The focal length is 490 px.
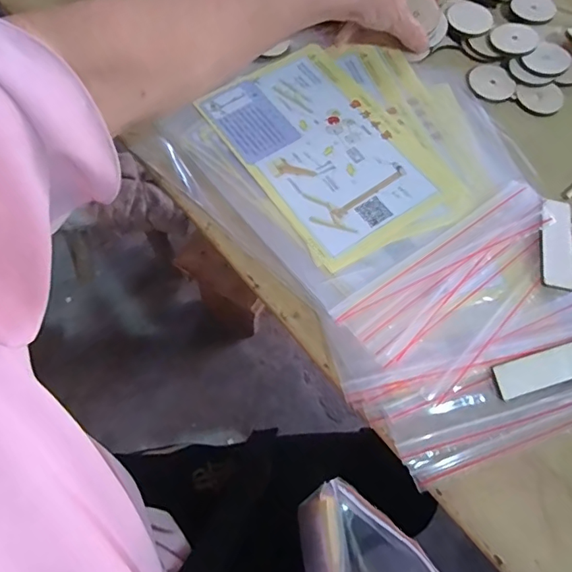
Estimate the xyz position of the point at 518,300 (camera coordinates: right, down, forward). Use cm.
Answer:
(17.4, 1.1, 36.3)

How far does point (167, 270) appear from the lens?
1210 mm

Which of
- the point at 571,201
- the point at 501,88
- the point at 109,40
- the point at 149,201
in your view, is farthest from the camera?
the point at 149,201

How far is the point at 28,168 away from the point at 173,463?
1.126ft

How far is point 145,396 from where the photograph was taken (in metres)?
1.075

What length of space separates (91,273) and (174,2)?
3.130ft

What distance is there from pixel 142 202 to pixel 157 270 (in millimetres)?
275

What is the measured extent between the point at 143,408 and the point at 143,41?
2.941 ft

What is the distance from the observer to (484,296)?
14.32 inches

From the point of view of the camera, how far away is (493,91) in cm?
45.3

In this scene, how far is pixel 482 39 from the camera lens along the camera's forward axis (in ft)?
1.537

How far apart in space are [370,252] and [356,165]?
3.36 inches

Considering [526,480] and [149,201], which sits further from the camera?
[149,201]

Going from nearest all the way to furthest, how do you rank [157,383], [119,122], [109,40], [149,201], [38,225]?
[38,225] → [109,40] → [119,122] → [149,201] → [157,383]

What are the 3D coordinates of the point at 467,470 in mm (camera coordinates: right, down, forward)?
(120, 122, 321)

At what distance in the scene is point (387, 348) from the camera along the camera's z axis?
343mm

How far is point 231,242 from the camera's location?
38.3cm

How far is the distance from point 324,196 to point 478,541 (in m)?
0.269

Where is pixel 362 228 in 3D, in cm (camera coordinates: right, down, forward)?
(6.1, -4.6, 38.6)

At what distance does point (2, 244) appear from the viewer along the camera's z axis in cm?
24.2

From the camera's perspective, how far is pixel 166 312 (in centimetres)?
113.9

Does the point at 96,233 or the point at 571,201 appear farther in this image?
the point at 96,233

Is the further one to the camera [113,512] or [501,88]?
[501,88]
